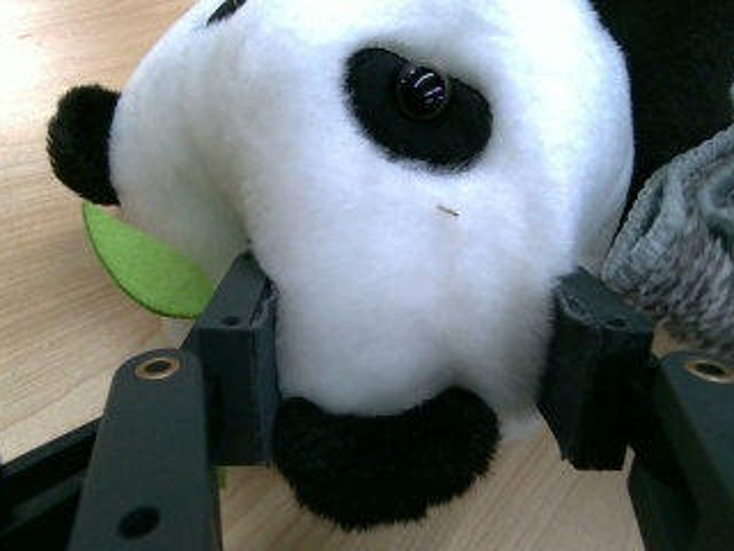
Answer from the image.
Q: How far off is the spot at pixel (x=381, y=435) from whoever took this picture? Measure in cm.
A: 9.3
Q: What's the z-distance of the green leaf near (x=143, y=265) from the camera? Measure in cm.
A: 11.4
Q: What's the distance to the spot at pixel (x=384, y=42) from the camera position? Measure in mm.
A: 93
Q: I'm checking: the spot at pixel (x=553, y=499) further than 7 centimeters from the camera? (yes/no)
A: Yes
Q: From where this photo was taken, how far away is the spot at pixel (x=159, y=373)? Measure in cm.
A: 6.9
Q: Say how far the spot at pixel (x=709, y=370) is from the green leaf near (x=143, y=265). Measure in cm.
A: 11.0
